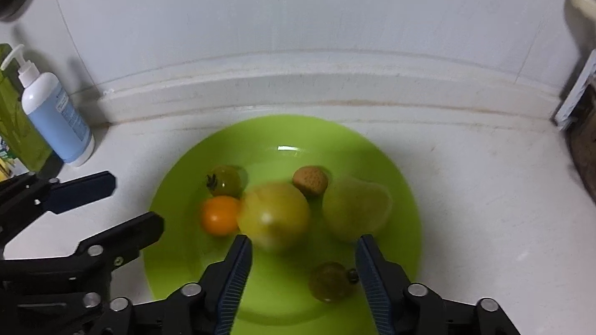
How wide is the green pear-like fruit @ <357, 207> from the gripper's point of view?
46 millimetres

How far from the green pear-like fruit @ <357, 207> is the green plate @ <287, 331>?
96 millimetres

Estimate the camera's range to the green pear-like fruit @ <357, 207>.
162 millimetres

